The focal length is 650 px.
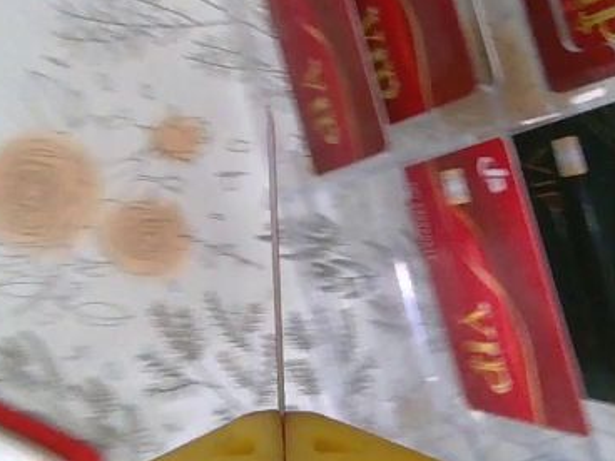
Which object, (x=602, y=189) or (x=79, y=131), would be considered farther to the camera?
(x=79, y=131)

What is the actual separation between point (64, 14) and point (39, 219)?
0.076 m

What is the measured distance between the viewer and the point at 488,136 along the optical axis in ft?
0.610

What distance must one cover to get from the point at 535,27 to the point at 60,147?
0.164 m

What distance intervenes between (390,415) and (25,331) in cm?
13.7

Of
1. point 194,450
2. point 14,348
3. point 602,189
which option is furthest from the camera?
point 14,348

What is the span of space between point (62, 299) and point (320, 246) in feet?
0.313

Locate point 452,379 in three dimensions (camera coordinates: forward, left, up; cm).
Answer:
(25.5, -5.5, -5.7)

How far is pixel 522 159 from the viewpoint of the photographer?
0.200 metres

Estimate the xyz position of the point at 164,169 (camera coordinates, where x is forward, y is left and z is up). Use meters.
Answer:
(0.238, 0.053, 0.023)

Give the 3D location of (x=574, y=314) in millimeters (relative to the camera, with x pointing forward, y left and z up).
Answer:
(198, -79, -25)

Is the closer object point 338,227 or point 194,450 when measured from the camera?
point 194,450

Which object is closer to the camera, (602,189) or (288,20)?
(602,189)

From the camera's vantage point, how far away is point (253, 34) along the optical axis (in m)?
0.244

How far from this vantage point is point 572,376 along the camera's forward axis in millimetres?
182

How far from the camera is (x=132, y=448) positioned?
9.22 inches

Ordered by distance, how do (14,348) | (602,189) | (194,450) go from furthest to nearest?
1. (14,348)
2. (602,189)
3. (194,450)

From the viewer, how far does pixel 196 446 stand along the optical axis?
0.263 ft

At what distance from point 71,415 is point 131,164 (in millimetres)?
92

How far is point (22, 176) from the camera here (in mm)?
229

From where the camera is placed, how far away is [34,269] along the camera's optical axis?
0.229 metres

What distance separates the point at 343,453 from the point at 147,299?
169 mm

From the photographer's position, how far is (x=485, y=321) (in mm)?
209
